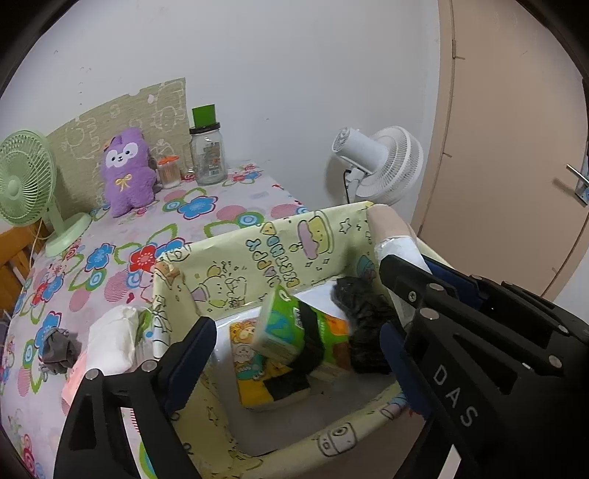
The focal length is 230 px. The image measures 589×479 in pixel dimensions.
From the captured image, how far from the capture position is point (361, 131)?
739 millimetres

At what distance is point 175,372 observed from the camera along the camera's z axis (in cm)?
6.7

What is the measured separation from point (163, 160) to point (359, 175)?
1.826 ft

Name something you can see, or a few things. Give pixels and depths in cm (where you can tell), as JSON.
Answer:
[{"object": "green tissue pack", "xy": [295, 328], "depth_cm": 14.4}, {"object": "purple plush", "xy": [127, 170], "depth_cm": 37.6}, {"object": "yellow tissue pack", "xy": [258, 372], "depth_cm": 14.9}, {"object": "floral tablecloth", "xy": [122, 254], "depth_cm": 30.0}, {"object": "glass jar", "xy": [206, 155]}, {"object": "yellow cartoon-print storage box", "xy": [258, 251], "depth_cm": 17.8}]

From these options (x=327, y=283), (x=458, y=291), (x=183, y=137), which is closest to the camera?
(x=458, y=291)

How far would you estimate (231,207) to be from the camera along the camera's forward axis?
39.7 cm

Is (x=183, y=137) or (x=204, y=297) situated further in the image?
(x=183, y=137)

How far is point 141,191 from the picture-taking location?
16.06 inches

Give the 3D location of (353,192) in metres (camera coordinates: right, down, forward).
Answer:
(0.181, -0.210, 0.694)

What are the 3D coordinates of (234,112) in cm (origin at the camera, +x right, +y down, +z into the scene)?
(-17.3, -40.3, 52.1)

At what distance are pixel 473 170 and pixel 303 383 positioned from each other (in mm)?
1071

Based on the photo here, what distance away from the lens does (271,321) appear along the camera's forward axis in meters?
0.137

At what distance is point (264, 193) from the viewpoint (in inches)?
17.07

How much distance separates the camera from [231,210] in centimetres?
38.9

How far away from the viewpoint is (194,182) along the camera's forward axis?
506mm

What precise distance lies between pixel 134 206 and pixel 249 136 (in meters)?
0.375

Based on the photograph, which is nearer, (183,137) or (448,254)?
(183,137)

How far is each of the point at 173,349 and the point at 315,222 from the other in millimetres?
146
